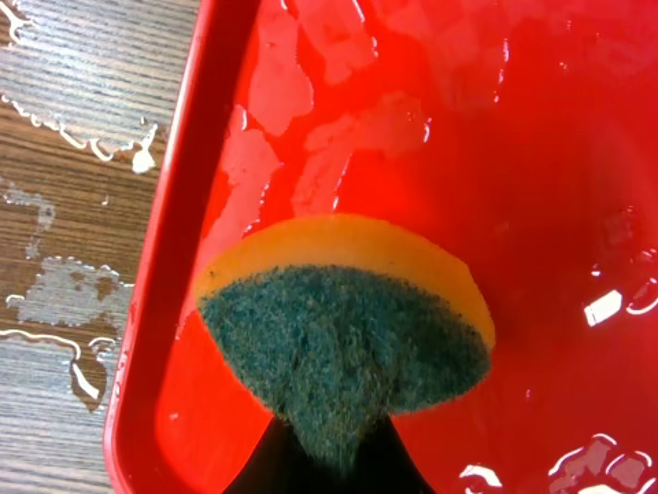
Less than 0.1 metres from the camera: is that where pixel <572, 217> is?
no
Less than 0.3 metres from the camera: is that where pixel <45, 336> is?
yes
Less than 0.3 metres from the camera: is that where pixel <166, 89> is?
yes
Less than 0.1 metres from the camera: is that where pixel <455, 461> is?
no
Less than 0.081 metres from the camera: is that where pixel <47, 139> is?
no
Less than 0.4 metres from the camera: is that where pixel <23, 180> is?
yes
